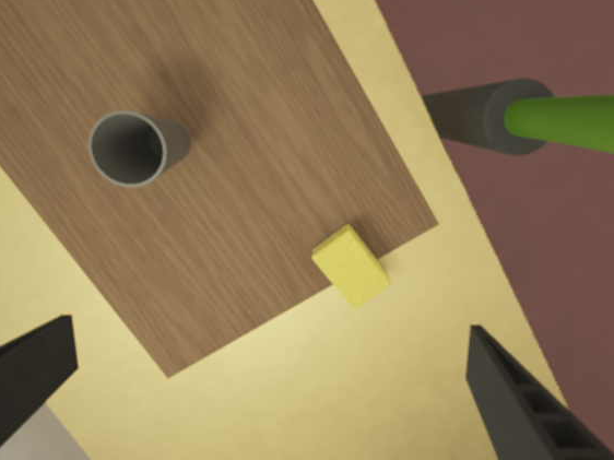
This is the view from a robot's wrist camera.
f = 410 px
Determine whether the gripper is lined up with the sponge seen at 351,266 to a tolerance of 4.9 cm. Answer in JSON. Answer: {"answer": false}
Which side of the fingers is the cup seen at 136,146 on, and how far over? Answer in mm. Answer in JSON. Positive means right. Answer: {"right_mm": -219}
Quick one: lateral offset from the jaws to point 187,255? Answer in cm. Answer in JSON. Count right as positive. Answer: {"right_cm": -18.5}
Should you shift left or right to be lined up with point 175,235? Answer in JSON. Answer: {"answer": "left"}
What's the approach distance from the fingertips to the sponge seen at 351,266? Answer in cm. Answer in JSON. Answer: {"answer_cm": 36.3}
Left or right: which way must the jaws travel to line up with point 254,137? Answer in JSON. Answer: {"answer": "left"}
